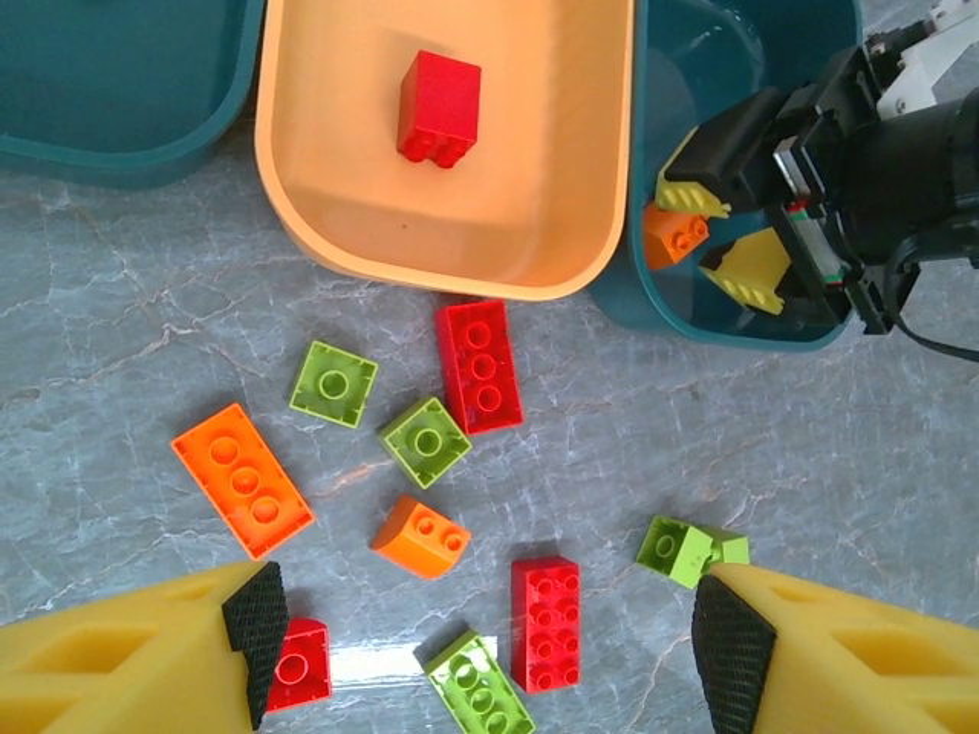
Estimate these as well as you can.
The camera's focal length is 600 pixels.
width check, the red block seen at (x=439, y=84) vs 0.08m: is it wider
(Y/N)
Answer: N
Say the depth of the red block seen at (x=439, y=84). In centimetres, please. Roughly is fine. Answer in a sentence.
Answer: The distance from the camera to the red block seen at (x=439, y=84) is 28cm.
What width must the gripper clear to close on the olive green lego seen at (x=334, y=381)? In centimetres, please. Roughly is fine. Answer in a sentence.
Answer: The true width of the olive green lego seen at (x=334, y=381) is 3cm.
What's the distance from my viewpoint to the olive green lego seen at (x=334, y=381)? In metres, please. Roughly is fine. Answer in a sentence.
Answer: The olive green lego seen at (x=334, y=381) has a depth from the camera of 0.27m.
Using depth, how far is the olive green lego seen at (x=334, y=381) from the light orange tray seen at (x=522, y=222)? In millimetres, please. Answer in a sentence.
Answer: The distance separating the olive green lego seen at (x=334, y=381) and the light orange tray seen at (x=522, y=222) is roughly 137mm.
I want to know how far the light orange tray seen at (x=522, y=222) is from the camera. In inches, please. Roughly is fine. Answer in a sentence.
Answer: The light orange tray seen at (x=522, y=222) lies at roughly 13in from the camera.
